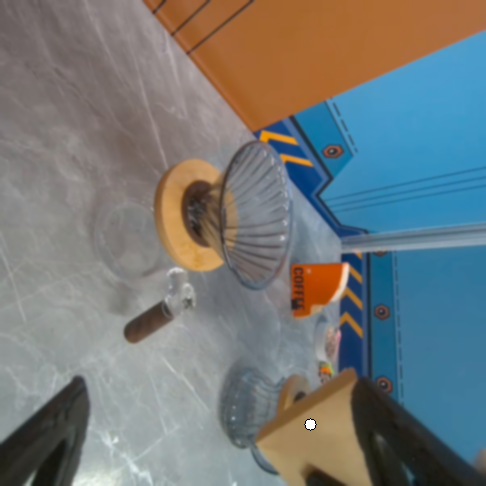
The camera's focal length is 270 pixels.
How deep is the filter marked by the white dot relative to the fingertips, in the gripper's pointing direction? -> ~6.7 cm
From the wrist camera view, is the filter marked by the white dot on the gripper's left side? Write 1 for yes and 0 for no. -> 0
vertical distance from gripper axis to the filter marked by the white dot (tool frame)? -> down: 13.1 cm
